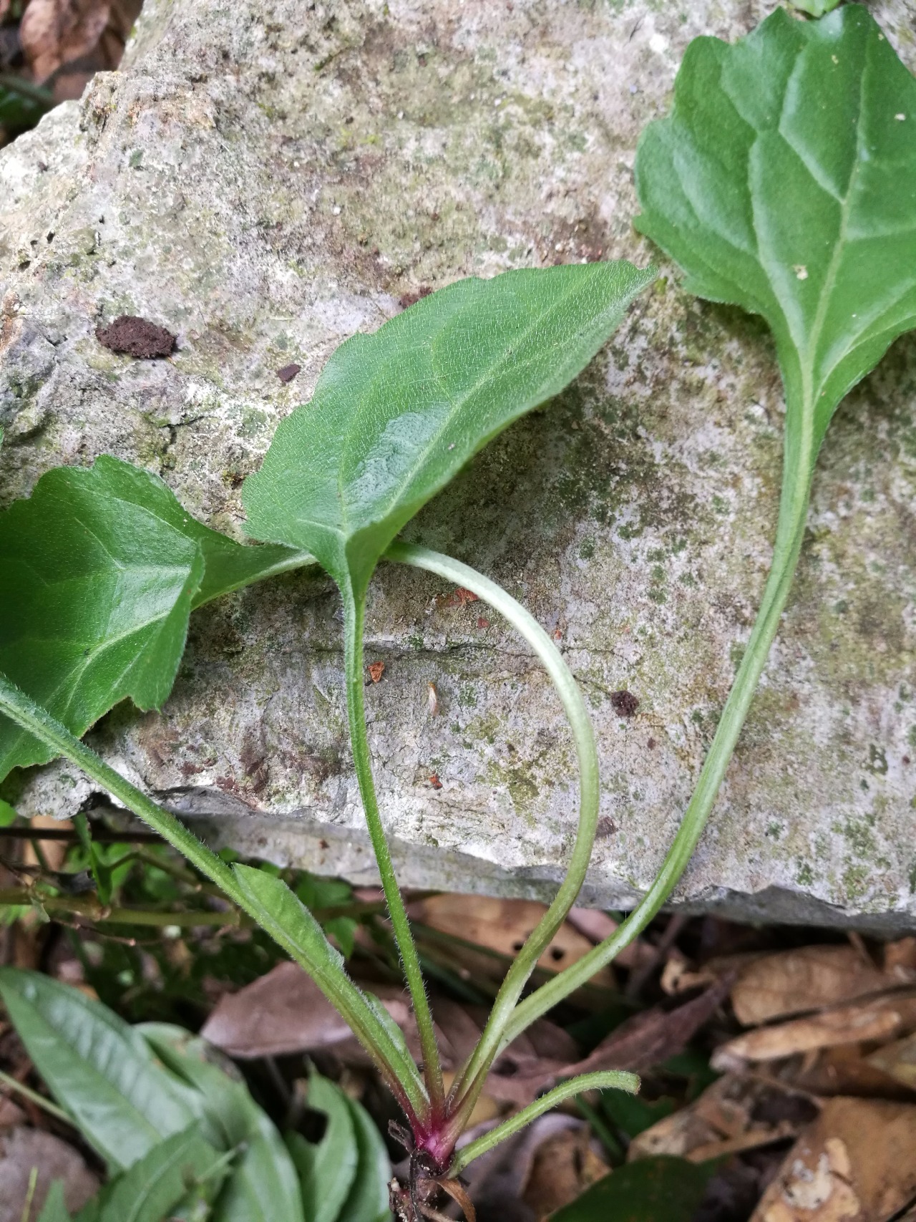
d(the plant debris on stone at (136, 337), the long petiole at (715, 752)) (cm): 8.2
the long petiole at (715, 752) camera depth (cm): 13.8
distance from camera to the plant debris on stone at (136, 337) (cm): 14.8
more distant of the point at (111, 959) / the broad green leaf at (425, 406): point at (111, 959)
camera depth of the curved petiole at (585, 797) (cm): 13.5
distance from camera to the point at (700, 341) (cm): 14.9
